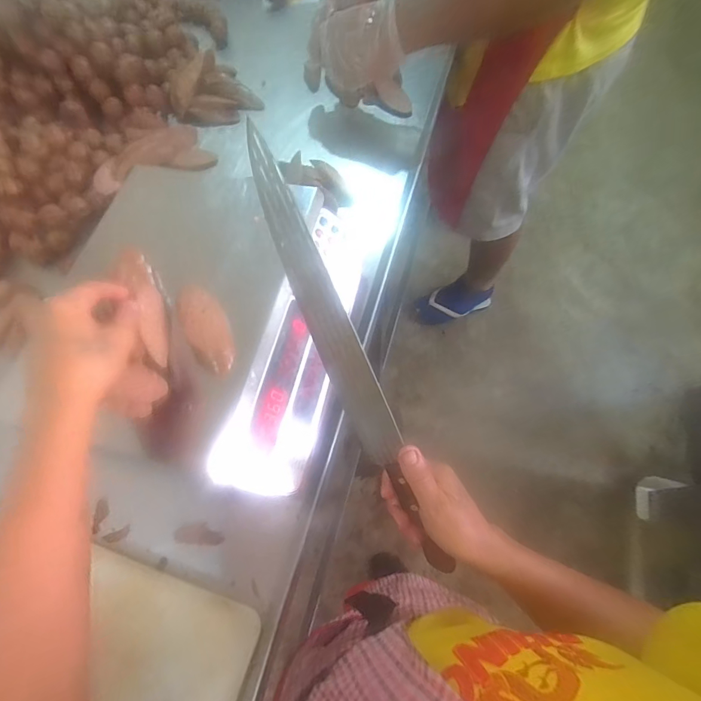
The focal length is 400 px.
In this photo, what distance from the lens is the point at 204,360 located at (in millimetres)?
405

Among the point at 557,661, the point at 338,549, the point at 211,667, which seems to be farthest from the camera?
the point at 338,549

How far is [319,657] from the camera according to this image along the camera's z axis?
1.370 ft

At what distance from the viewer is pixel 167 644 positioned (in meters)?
0.388

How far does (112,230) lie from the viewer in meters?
0.524

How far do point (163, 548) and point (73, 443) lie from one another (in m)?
0.226

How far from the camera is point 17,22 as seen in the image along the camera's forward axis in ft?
2.050

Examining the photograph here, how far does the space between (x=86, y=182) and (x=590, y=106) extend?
91.5 centimetres

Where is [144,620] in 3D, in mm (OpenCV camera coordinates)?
(-203, 265, 391)

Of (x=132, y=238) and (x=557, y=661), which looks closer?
(x=557, y=661)

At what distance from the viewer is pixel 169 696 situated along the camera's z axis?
370mm

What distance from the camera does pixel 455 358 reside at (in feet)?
5.043

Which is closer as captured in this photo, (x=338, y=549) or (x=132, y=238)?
(x=132, y=238)

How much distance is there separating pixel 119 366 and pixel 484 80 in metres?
0.796

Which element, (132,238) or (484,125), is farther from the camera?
(484,125)

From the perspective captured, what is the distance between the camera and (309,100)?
746mm

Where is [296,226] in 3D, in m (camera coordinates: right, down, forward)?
(-0.039, -0.090, 0.295)

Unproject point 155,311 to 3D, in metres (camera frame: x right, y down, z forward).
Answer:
(-0.199, -0.040, 0.411)

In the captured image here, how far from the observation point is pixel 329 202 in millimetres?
604

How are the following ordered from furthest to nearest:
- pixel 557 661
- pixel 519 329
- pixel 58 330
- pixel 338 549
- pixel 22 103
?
pixel 519 329
pixel 338 549
pixel 22 103
pixel 58 330
pixel 557 661

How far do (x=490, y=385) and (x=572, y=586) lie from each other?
4.088 ft

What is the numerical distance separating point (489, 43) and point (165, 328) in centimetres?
72.9

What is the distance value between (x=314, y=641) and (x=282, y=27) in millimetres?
1119
